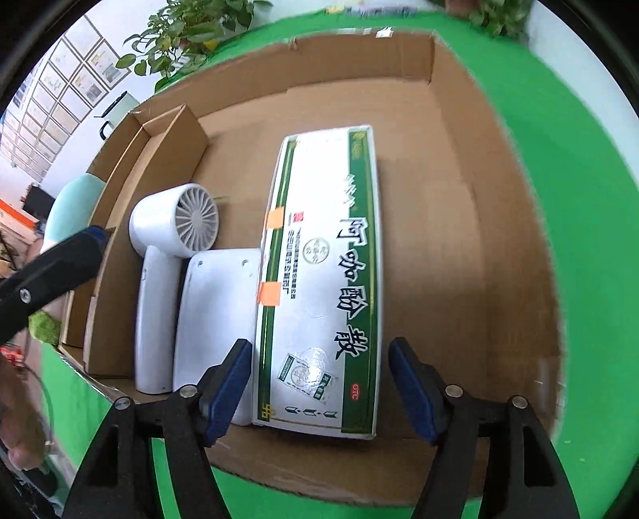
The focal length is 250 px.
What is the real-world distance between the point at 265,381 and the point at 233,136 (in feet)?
0.70

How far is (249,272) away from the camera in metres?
0.13

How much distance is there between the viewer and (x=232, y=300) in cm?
12.7

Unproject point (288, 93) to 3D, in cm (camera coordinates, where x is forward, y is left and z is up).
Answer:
(20.6, 3.3, 19.2)

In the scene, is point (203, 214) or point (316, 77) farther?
point (316, 77)

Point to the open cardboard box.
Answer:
(479,224)

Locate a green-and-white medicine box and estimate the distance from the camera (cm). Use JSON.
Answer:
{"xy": [324, 288], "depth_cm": 12.1}

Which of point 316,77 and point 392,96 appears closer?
point 392,96

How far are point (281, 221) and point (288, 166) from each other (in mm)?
40

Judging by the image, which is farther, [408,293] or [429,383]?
[408,293]

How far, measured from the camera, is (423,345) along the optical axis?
0.11 m

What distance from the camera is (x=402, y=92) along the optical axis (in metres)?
0.17

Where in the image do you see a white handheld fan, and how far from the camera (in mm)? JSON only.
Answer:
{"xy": [172, 248], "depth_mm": 132}

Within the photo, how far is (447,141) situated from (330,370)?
0.18 meters

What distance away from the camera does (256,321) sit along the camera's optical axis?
0.12 meters

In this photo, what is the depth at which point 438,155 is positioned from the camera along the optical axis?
144 millimetres

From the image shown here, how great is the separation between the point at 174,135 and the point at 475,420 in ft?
0.88

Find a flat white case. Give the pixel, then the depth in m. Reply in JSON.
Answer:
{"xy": [216, 315], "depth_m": 0.127}

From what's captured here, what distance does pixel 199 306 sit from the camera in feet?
0.43

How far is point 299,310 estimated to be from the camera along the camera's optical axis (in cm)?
11.9

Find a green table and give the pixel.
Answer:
[579,200]

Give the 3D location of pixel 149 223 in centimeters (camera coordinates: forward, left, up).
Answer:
(12.8, 11.0, 3.4)
